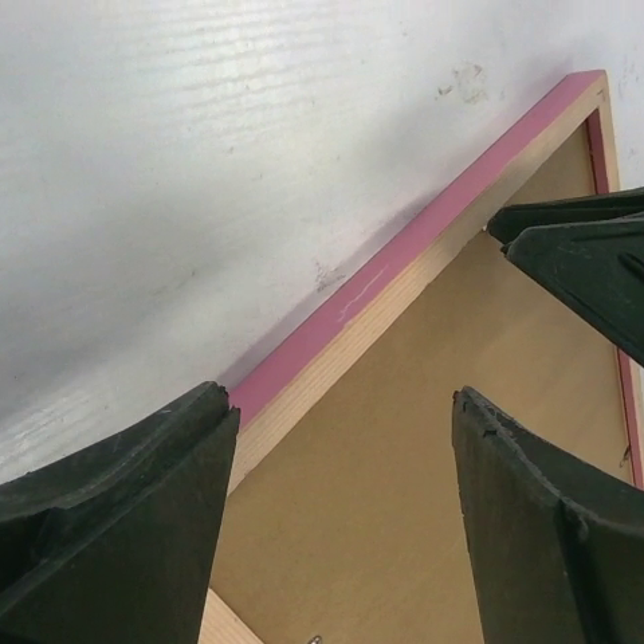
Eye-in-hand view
What distance lies between the brown backing board located at [340, 566] and the tips of the gripper?
0.131 meters, roughly.
